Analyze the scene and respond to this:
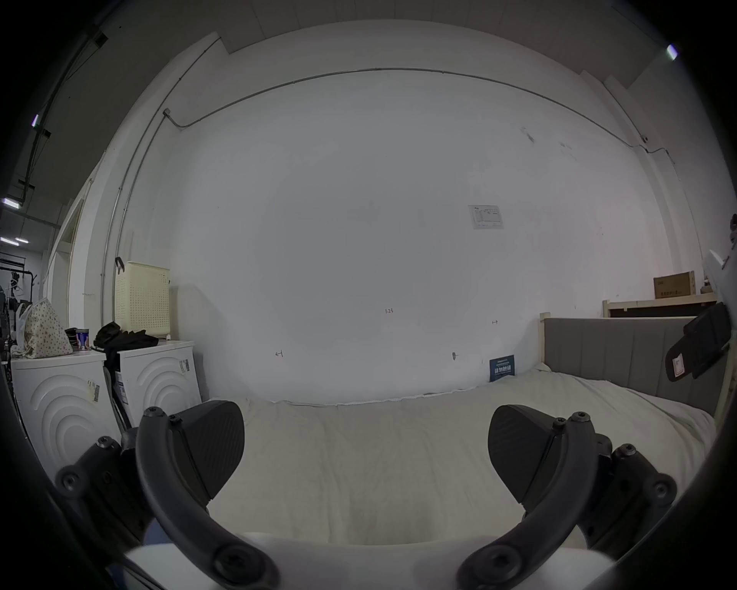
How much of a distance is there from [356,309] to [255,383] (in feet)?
1.543

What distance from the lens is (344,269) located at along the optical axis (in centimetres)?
70.4

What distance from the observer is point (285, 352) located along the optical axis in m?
0.697

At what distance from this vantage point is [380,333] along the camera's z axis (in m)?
0.693

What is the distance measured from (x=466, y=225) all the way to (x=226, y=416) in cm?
81.7

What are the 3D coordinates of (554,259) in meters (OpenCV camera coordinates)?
(0.790, -0.154, 0.702)

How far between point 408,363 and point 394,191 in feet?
1.948

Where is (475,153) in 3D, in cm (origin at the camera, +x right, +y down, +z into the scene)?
(44.8, -59.7, 71.9)

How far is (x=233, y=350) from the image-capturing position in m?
0.701

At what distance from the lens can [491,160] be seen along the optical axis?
2.356 feet

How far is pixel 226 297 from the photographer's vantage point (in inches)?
27.78

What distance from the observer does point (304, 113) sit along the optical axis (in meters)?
0.720

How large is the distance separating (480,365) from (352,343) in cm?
45.6

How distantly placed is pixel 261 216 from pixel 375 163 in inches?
18.30

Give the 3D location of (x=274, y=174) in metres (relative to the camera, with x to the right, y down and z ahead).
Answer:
(-0.370, -0.475, 0.717)

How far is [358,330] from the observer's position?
0.695 m

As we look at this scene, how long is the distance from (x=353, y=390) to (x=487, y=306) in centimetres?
54.5

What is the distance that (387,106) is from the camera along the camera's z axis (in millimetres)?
723
